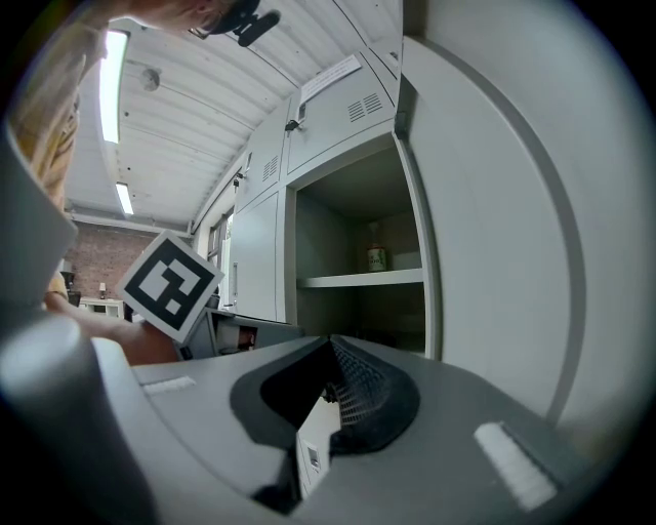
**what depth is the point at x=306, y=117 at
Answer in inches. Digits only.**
12.2

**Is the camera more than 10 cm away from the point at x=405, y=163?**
yes

